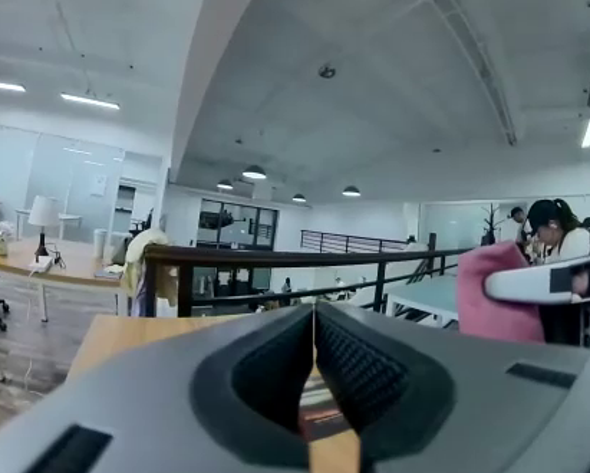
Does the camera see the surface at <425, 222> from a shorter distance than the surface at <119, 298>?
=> Nope
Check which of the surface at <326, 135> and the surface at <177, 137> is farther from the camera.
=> The surface at <326, 135>
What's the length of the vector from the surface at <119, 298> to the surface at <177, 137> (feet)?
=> Roughly 7.8 ft
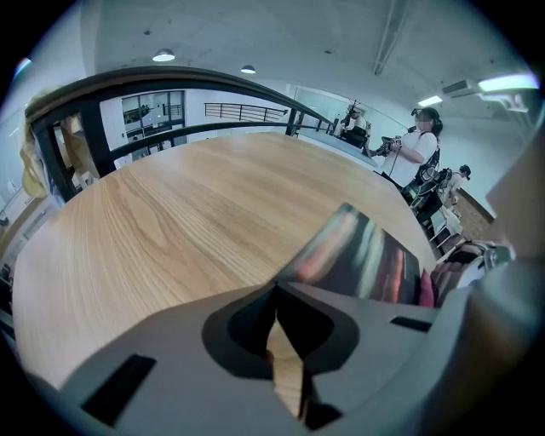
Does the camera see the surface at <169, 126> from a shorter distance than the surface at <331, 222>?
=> Nope
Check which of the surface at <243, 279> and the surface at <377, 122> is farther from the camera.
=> The surface at <377, 122>
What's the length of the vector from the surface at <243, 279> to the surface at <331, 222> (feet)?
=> Roughly 0.5 ft
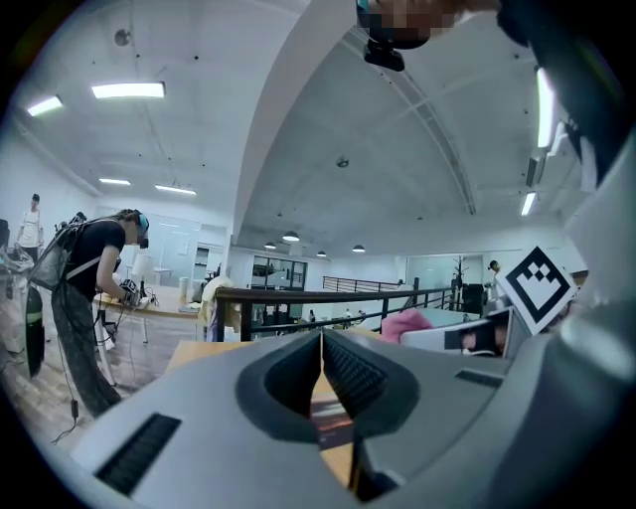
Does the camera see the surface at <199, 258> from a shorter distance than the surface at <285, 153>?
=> Nope
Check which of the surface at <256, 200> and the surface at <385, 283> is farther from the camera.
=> The surface at <385, 283>
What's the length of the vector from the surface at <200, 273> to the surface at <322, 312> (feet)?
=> Roughly 16.4 ft
